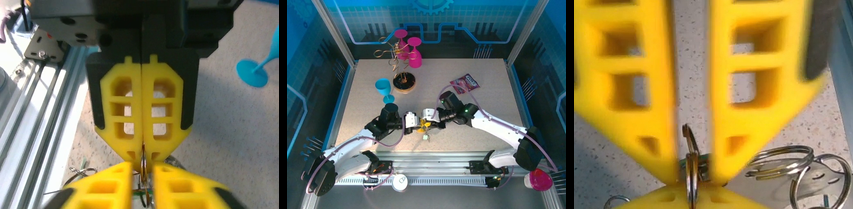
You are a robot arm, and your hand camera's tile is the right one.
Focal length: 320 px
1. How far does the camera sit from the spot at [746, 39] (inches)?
about 3.3 in
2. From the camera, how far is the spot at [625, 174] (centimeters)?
about 28.9 cm
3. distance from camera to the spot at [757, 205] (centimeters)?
about 7.9 cm
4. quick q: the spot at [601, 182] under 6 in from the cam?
no
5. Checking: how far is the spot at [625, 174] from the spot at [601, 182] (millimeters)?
about 23 mm
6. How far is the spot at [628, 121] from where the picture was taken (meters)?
about 0.072 m
